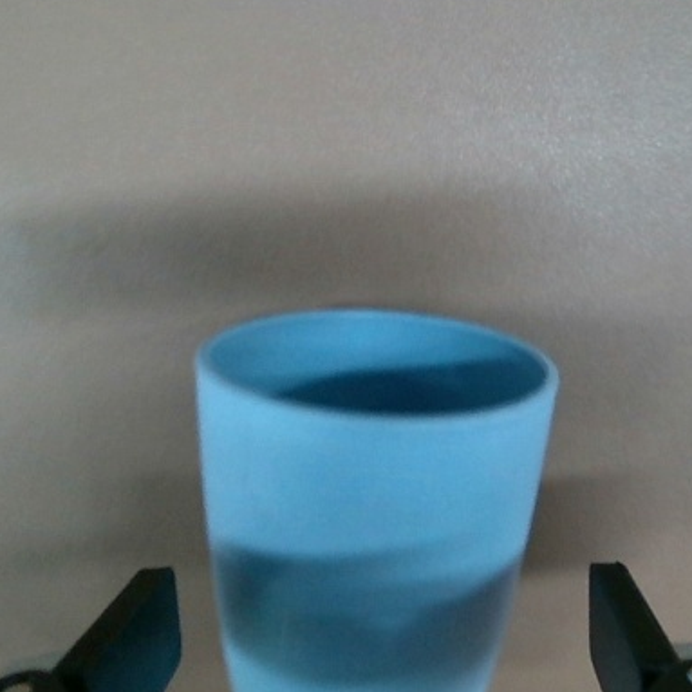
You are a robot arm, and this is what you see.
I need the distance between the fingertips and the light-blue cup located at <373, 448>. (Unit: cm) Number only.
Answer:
5.4
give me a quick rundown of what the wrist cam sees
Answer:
A light-blue cup stands on a plain greyish-beige surface, between two dark gripper fingers at the lower left and right. Soft shadows fall across the surface and the lower part of the cup. Nothing else is clearly in view.
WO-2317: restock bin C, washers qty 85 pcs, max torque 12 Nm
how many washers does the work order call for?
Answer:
It calls for 85 pcs of washers.
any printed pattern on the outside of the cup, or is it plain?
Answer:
Plain, just shadows falling on it
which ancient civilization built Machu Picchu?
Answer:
The Inca
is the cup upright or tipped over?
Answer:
Upright
